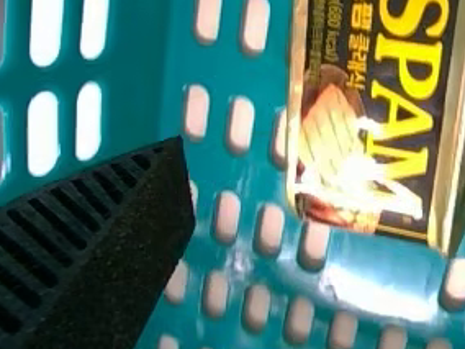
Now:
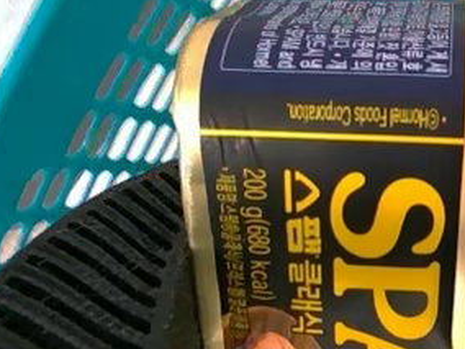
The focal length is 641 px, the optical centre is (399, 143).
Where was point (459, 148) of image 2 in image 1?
moved
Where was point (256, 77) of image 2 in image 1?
moved
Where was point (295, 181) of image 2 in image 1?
moved
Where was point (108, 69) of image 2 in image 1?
out of view
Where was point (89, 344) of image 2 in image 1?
on the gripper
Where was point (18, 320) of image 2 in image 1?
on the gripper
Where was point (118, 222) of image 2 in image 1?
on the gripper
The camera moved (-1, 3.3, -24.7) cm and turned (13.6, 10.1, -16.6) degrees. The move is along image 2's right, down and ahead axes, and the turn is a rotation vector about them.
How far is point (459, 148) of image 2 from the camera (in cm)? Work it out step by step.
In image 1: it moved, so can't triangulate
Depth by eye ≈ 8.9 cm
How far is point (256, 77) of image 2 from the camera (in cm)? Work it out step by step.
In image 1: it moved, so can't triangulate
Depth by eye ≈ 9.1 cm
